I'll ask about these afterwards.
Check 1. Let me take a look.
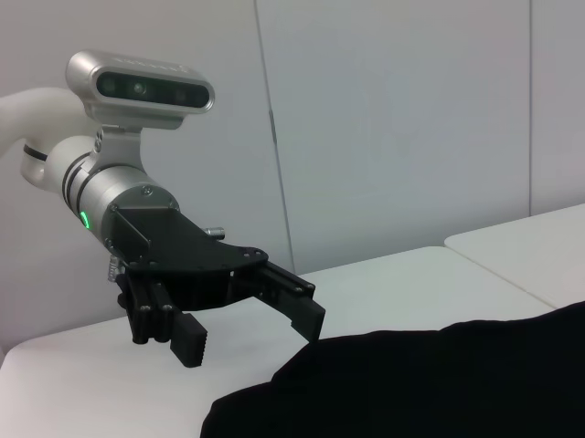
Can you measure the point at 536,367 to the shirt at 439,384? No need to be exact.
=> 0.09 m
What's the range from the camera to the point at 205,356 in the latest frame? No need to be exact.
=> 0.60 m
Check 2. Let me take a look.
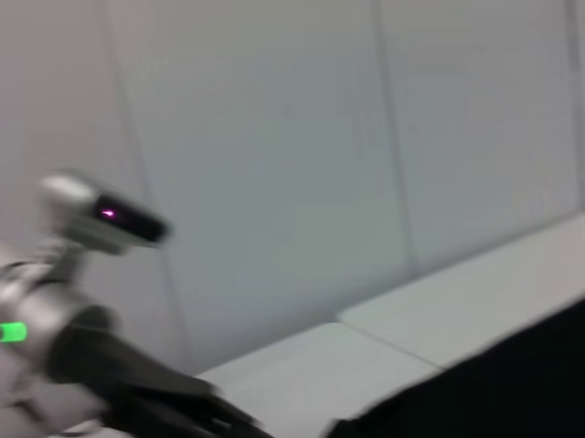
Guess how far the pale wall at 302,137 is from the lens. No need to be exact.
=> 0.82 m
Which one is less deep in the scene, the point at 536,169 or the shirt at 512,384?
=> the shirt at 512,384
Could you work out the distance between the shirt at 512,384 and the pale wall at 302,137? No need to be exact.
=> 0.44 m
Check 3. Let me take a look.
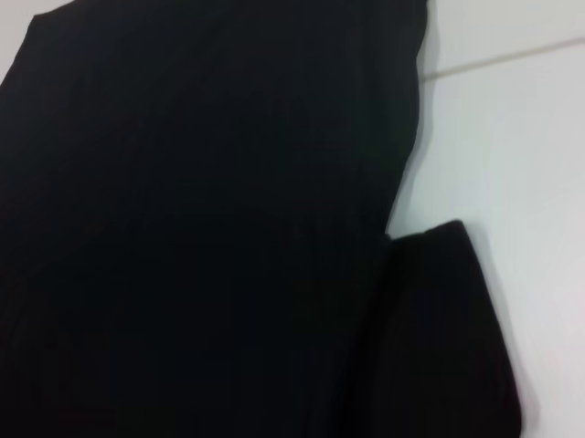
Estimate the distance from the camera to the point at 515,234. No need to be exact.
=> 0.27 m
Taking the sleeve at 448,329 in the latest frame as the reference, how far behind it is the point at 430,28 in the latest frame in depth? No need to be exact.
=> 0.11 m
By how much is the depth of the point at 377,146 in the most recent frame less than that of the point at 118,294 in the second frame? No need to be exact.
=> 0.42 m
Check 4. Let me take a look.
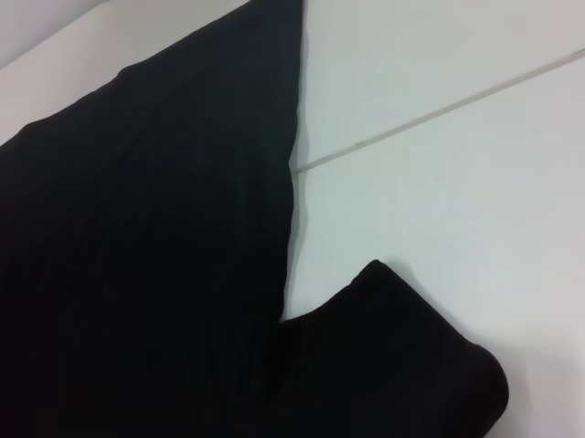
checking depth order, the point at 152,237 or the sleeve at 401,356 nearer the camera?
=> the sleeve at 401,356
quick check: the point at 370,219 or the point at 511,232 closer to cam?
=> the point at 511,232
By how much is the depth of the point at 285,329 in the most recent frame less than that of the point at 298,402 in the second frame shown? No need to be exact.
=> 0.30 m
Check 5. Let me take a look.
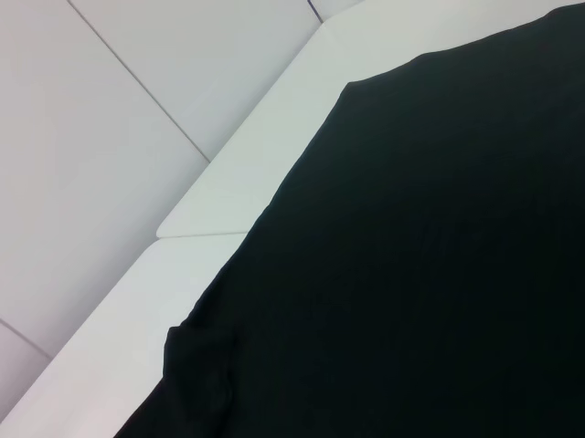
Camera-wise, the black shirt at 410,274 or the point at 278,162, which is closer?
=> the black shirt at 410,274
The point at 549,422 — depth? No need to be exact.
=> 0.29 m
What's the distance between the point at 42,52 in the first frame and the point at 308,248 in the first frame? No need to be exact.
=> 0.44 m
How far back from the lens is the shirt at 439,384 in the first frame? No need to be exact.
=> 0.47 m
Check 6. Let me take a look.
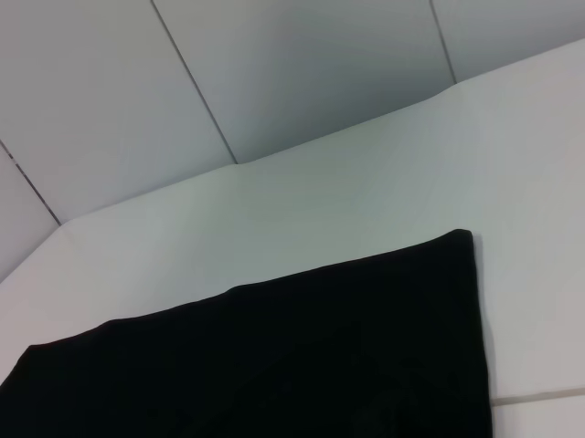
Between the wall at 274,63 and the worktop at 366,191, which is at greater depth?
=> the wall
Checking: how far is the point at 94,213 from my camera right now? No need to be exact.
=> 1.07 m
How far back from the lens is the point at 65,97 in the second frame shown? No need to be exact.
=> 0.69 m
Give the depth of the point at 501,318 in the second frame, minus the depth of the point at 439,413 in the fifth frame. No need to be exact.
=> 0.36 m
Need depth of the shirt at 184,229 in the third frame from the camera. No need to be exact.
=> 0.38 m
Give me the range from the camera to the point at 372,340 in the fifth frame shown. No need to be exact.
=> 0.40 m
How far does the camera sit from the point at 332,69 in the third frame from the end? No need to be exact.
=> 0.44 m
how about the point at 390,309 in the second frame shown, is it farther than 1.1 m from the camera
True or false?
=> false
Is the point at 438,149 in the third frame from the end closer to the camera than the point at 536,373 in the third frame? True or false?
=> false
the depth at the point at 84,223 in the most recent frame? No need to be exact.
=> 1.04 m
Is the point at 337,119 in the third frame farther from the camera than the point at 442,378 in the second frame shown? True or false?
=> false
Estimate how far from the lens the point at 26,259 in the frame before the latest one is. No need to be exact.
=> 0.77 m
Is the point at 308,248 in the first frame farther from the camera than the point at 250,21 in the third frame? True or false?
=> true
